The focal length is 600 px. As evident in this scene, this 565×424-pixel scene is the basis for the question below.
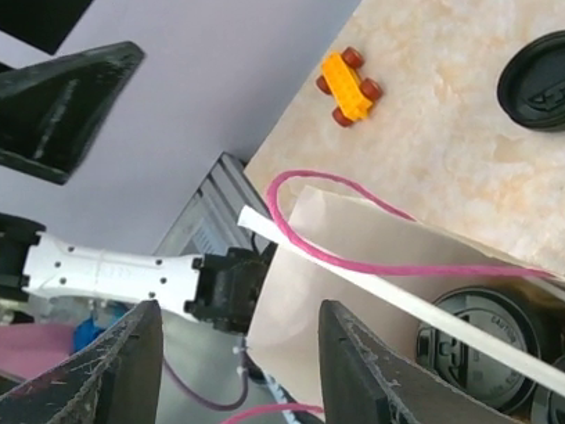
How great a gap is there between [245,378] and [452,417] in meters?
0.694

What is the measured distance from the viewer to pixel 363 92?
719mm

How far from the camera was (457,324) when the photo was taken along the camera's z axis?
348 millimetres

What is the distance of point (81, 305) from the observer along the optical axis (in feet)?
3.422

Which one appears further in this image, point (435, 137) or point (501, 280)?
point (435, 137)

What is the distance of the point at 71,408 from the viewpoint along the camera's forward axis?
0.079 m

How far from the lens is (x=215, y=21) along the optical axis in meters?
0.806

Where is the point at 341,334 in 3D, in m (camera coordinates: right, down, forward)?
(0.012, 0.024, 0.119)

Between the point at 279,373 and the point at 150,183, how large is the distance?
584mm

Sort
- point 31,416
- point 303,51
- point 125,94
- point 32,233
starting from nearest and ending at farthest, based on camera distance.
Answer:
point 31,416 < point 32,233 < point 125,94 < point 303,51

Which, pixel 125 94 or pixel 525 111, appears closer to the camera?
pixel 525 111

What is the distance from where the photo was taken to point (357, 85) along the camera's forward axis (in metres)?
0.726

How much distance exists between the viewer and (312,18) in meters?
0.866

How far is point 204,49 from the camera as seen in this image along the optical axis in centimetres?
82.2

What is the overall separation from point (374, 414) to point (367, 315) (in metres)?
0.341

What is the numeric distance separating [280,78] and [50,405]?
852 mm

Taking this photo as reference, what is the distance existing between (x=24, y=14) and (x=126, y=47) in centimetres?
10.9

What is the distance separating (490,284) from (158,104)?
0.562m

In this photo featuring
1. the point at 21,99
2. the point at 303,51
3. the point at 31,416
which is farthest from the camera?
the point at 303,51

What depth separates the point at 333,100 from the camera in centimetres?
79.0

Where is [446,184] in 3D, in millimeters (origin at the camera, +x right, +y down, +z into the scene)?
(169, -28, 626)

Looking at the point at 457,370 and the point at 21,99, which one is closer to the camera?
the point at 21,99

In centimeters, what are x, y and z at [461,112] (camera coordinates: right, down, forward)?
(18.8, -10.4, 63.9)
